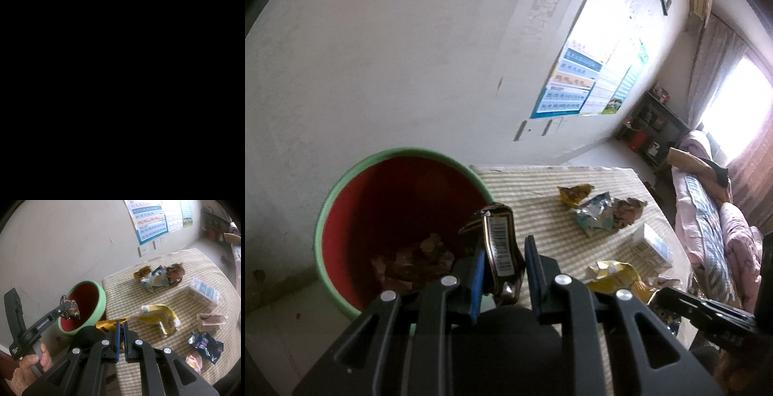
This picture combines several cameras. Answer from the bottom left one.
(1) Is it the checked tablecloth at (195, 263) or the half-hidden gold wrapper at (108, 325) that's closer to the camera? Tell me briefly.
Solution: That's the half-hidden gold wrapper.
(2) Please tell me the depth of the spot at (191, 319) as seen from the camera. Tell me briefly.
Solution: Around 19.5 cm.
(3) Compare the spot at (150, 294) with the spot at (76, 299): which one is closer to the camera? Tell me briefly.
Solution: The spot at (150, 294) sits closer.
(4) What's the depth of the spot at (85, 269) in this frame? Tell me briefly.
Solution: Close to 49.6 cm.
